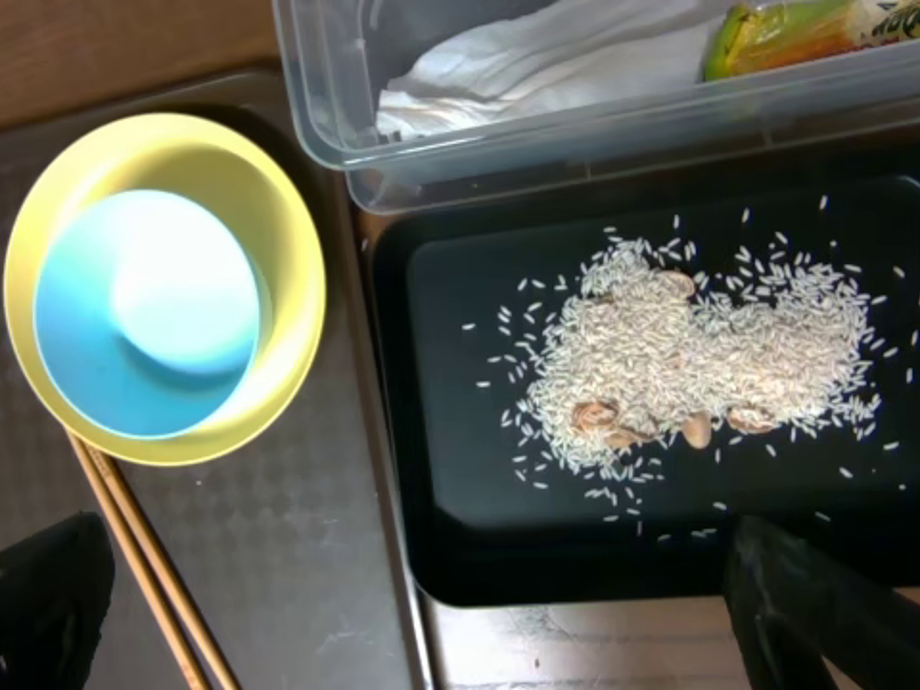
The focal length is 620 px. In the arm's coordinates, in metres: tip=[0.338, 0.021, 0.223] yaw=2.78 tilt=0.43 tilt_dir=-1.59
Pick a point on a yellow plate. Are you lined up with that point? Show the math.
Yellow plate: pixel (167, 152)
Where the gripper would land: (482, 400)
Gap right in the picture ≈ -0.170 m
Gap up in the picture ≈ 0.132 m
Picture right, in the arm's axes = (cos(yaw), sin(yaw)) = (cos(2.78), sin(2.78)) = (-0.935, 0.354)
Picture up, in the arm's axes = (-sin(yaw), cos(yaw)) = (-0.354, -0.935)
Move = gap right × picture right + gap up × picture up = -0.170 × (-0.935, 0.354) + 0.132 × (-0.354, -0.935) = (0.112, -0.184) m
Target = tip + move = (0.338, 0.021) + (0.112, -0.184) = (0.450, -0.163) m
Length of the move = √(0.112² + (-0.184)²) = 0.215 m
Lined up (within 0.02 m)? 0.215 ≥ 0.02, so no
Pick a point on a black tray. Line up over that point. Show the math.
Black tray: pixel (512, 545)
Where the gripper would land: (482, 400)
Gap right in the picture ≈ 0.016 m
Gap up in the picture ≈ -0.076 m
Picture right, in the arm's axes = (cos(yaw), sin(yaw)) = (cos(2.78), sin(2.78)) = (-0.935, 0.354)
Picture up, in the arm's axes = (-sin(yaw), cos(yaw)) = (-0.354, -0.935)
Move = gap right × picture right + gap up × picture up = 0.016 × (-0.935, 0.354) + (-0.076) × (-0.354, -0.935) = (0.012, 0.077) m
Target = tip + move = (0.338, 0.021) + (0.012, 0.077) = (0.350, 0.098) m
Length of the move = √(0.012² + 0.077²) = 0.078 m
Lined up before moving (within 0.02 m)? 0.078 ≥ 0.02, so no
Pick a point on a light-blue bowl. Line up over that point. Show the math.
Light-blue bowl: pixel (144, 309)
Where the gripper would land: (482, 400)
Gap right in the picture ≈ -0.188 m
Gap up in the picture ≈ 0.048 m
Picture right, in the arm's axes = (cos(yaw), sin(yaw)) = (cos(2.78), sin(2.78)) = (-0.935, 0.354)
Picture up, in the arm's axes = (-sin(yaw), cos(yaw)) = (-0.354, -0.935)
Move = gap right × picture right + gap up × picture up = -0.188 × (-0.935, 0.354) + 0.048 × (-0.354, -0.935) = (0.159, -0.111) m
Target = tip + move = (0.338, 0.021) + (0.159, -0.111) = (0.497, -0.090) m
Length of the move = √(0.159² + (-0.111)²) = 0.194 m
Lined up before moving (within 0.02 m)? 0.194 ≥ 0.02, so no
